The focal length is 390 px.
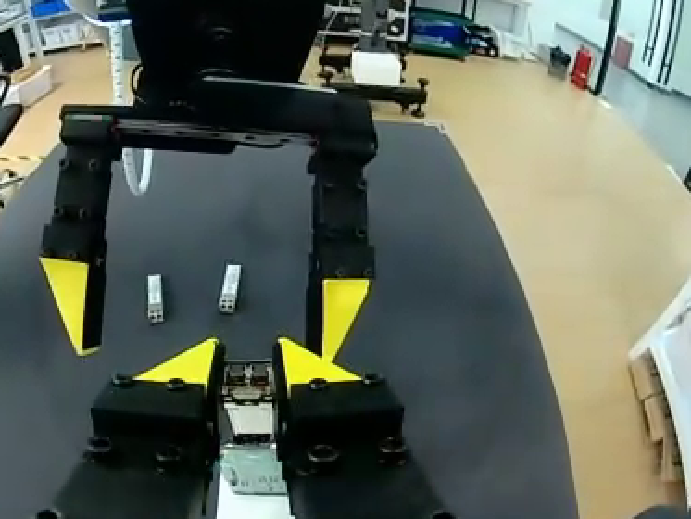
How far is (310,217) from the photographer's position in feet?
1.496

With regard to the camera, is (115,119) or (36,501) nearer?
(115,119)

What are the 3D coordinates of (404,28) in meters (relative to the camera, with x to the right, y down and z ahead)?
(0.597, -1.929, 2.919)

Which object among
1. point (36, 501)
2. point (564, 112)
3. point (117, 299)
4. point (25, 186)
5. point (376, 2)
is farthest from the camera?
point (564, 112)

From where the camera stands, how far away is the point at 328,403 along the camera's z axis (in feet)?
0.274

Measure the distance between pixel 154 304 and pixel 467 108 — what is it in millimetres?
2632

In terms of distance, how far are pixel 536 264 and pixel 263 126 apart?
1.628 m

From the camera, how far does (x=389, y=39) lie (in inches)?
114.90

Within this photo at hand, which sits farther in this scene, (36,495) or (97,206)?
(36,495)

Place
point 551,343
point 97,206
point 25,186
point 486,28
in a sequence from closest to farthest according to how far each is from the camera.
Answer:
point 97,206
point 25,186
point 551,343
point 486,28

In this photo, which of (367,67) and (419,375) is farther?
(367,67)

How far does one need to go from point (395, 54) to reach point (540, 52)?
9.663 feet

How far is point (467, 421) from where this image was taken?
11.89 inches

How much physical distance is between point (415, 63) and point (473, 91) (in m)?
0.639

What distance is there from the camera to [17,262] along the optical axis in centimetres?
34.0

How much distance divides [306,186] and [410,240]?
15.2 cm

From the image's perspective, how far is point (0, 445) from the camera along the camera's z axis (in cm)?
20.6

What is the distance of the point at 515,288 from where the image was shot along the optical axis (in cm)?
40.9

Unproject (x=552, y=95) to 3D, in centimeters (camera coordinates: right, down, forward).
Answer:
(198.3, -137.0, 299.9)

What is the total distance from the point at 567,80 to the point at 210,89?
454.8cm

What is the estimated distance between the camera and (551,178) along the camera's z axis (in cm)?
200.2

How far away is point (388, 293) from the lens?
390mm

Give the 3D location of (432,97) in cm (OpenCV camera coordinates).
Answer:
(65.9, -111.4, 257.0)
